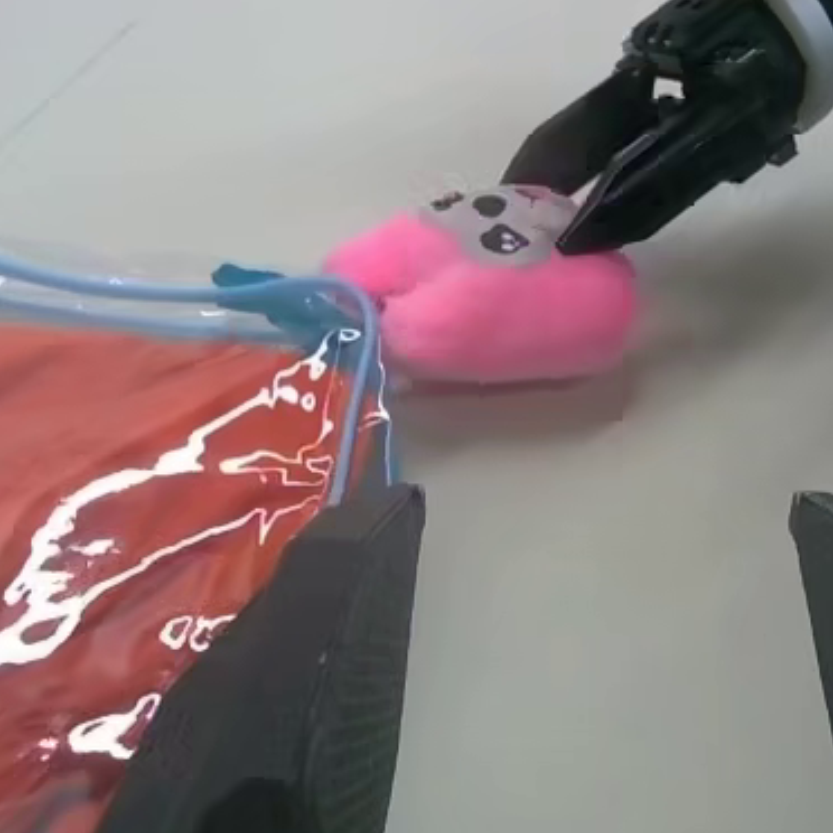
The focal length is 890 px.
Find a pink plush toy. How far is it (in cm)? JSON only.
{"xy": [478, 294], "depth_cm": 27.5}
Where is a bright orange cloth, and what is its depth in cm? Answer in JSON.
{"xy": [66, 502], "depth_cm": 21.8}
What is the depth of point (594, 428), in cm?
30.3
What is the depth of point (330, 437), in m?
0.245
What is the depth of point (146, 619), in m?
0.205
